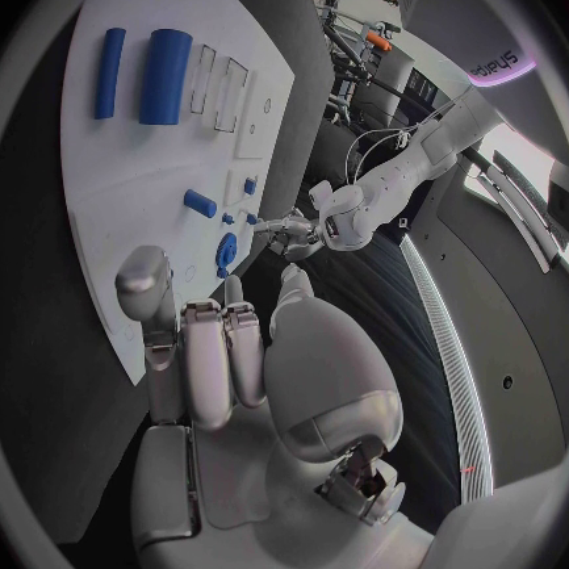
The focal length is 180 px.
In this photo, of the point at (252,146) and the point at (295,164), the more distant one is the point at (295,164).
The camera sees the point at (208,111) at a depth of 13.7 centimetres.
Going straight from the point at (394,331) to the point at (295,164) covers 125.3 centimetres.
From the lens, the point at (226,209) is about 27.6 centimetres away.
